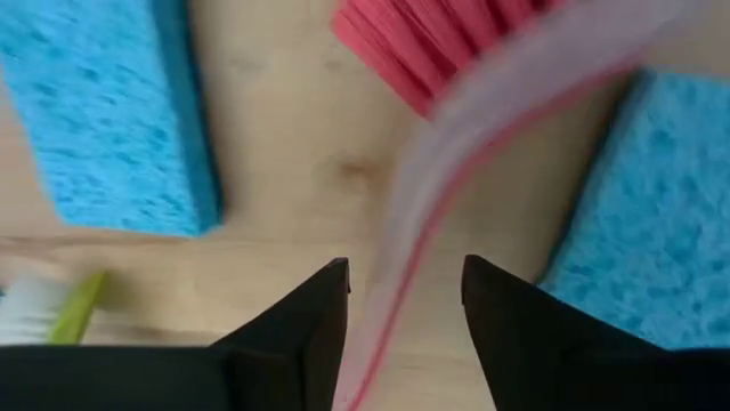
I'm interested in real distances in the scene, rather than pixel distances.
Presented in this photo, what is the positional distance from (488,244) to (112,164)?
122mm

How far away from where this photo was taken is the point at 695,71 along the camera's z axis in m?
0.08

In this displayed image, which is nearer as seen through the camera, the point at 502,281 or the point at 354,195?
the point at 502,281

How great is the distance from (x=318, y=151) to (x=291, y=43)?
3.1 centimetres

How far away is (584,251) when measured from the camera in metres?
0.09

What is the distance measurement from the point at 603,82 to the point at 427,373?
0.11 m

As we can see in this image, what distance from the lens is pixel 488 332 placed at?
86 mm

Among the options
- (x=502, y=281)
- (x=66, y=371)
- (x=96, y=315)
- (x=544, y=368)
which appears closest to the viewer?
(x=66, y=371)

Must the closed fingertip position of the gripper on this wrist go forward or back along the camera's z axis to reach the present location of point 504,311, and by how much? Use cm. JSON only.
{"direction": "back", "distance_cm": 3.1}

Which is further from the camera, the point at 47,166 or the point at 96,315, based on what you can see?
the point at 96,315

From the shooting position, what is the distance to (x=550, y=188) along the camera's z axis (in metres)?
0.10

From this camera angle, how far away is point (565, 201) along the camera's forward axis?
0.10 metres

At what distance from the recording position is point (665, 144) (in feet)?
0.25

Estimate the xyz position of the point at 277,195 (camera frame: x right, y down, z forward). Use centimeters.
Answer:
(-3.0, -0.4, 12.5)

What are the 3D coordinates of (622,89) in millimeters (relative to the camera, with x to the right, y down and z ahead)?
(61, -29, 88)

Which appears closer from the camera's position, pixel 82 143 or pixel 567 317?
pixel 567 317

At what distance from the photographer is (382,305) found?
0.422 ft

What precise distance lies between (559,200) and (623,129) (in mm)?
25

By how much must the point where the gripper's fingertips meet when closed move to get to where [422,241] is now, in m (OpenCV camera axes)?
(0.006, -0.009, 0.003)

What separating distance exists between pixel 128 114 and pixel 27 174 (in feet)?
0.28

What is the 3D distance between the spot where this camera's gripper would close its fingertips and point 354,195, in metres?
0.03

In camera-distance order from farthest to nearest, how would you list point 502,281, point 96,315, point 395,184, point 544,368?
point 96,315 > point 395,184 > point 502,281 > point 544,368

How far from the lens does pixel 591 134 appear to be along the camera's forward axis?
9.3 cm

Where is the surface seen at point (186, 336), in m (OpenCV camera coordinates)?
(-0.083, 0.059, 0.170)

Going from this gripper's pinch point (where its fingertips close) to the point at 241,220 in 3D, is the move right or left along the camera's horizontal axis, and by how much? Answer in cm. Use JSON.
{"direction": "left", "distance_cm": 5.6}

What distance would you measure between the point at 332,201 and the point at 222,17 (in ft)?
0.21

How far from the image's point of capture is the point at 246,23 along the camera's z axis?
0.10 metres
